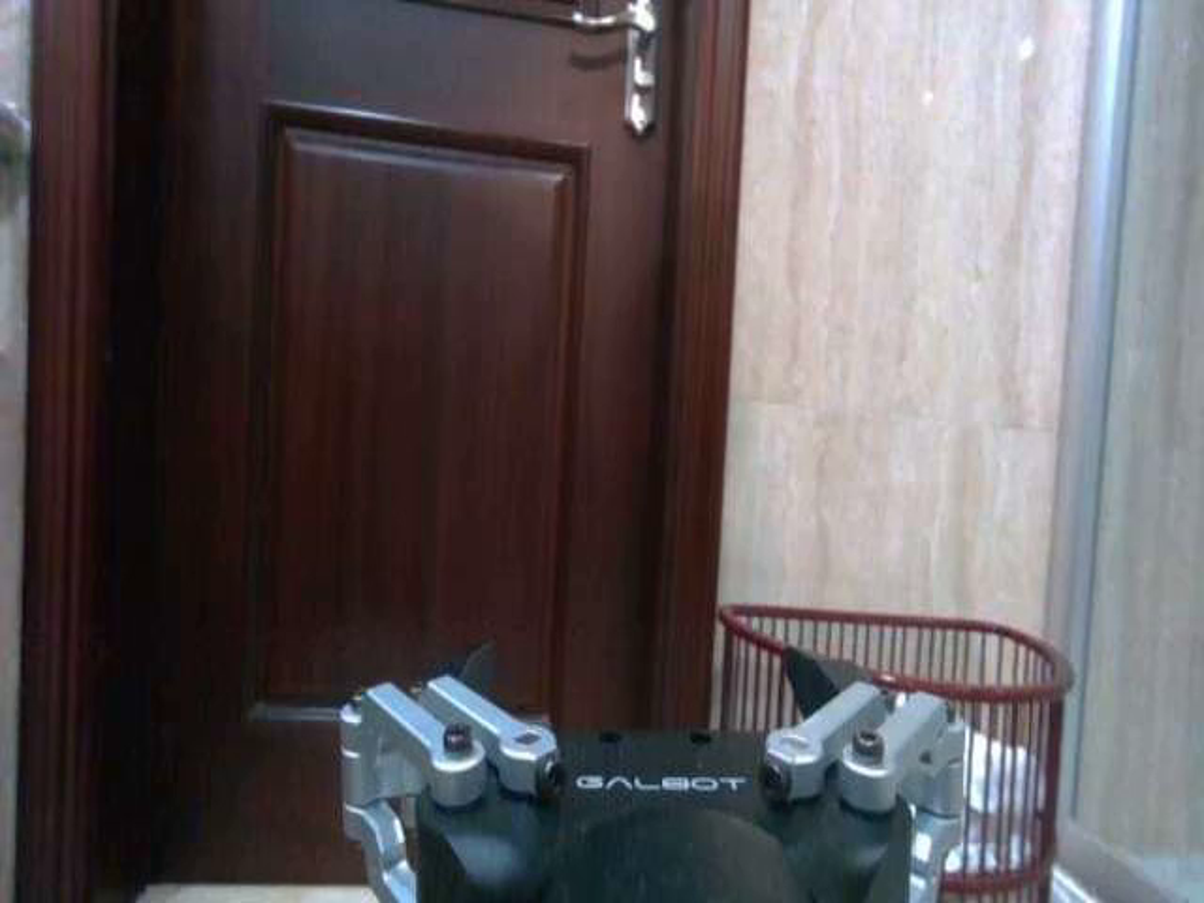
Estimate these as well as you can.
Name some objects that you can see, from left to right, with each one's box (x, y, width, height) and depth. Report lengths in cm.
1. brown wooden door: [156, 0, 517, 882]; 86.8 cm
2. red wire basket: [719, 606, 353, 297]; 57.8 cm

